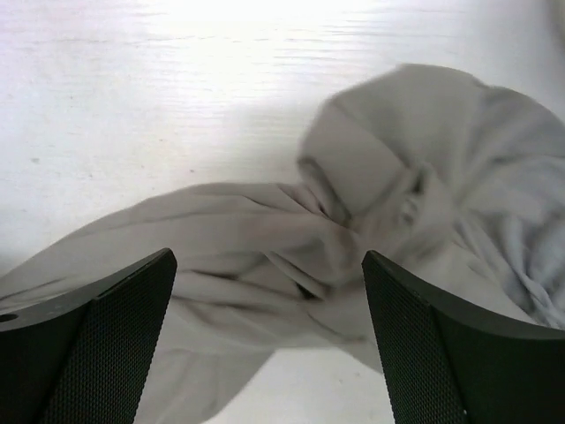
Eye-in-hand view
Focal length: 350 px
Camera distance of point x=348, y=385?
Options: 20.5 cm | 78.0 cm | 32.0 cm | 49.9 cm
32.0 cm
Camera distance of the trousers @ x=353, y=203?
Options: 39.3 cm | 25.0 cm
25.0 cm
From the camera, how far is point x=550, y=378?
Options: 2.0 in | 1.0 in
2.0 in
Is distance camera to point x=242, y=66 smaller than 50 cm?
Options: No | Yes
Yes
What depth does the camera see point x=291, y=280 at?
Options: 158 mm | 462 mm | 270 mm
270 mm
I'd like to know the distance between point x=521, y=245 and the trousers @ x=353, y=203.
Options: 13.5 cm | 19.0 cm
13.5 cm
